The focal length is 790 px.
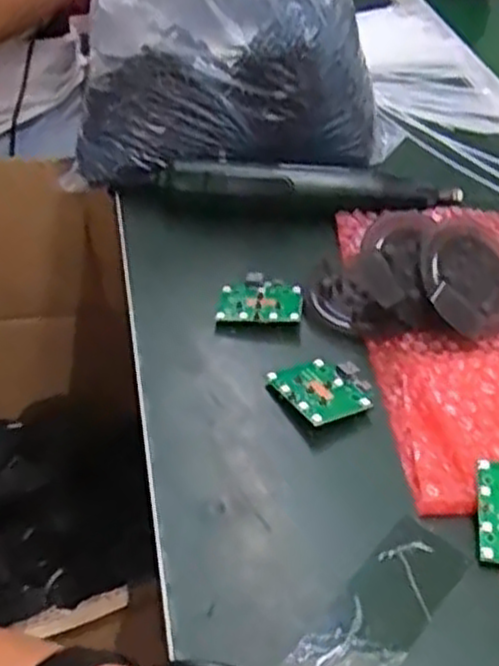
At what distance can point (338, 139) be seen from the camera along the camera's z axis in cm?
67.8

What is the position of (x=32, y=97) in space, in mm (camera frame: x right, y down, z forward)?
(-290, -314, 1095)

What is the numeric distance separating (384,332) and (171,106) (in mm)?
265

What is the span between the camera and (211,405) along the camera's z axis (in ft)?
1.62

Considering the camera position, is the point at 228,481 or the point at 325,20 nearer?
the point at 228,481

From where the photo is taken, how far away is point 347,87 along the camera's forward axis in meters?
0.67

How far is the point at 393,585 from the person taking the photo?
0.40 m

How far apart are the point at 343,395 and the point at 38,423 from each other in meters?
0.75

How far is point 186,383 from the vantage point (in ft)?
1.67

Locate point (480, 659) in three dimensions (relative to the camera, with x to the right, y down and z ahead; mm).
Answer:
(113, 160, 375)

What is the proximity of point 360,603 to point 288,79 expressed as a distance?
0.40m

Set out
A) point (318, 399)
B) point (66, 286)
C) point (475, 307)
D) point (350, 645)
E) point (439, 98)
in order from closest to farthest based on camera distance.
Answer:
1. point (350, 645)
2. point (318, 399)
3. point (475, 307)
4. point (439, 98)
5. point (66, 286)

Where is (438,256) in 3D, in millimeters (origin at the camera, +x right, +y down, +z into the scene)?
(133, -53, 551)

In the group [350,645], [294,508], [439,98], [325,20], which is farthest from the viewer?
[439,98]

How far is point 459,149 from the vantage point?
0.78 meters

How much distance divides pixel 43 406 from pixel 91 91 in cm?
57.3

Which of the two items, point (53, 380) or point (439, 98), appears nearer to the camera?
point (439, 98)

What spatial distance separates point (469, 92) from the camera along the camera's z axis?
0.86 m

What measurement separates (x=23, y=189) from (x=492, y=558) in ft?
2.41

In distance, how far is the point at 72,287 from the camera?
106.0 centimetres

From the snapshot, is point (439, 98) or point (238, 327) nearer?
point (238, 327)

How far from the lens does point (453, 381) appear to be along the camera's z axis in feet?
1.57

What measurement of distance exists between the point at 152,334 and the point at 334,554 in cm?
20.7
